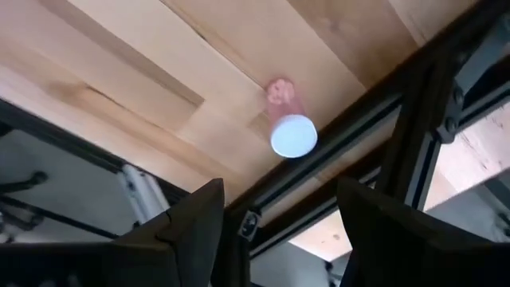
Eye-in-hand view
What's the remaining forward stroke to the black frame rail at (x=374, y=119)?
Approx. 9.4 cm
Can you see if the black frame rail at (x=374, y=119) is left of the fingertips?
Nope
